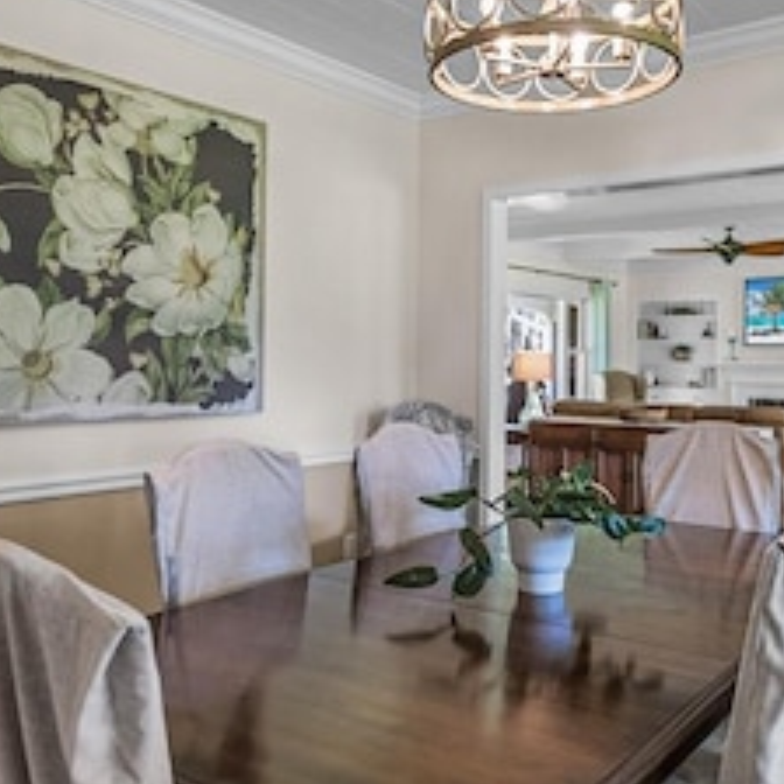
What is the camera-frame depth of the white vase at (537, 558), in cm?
201.2
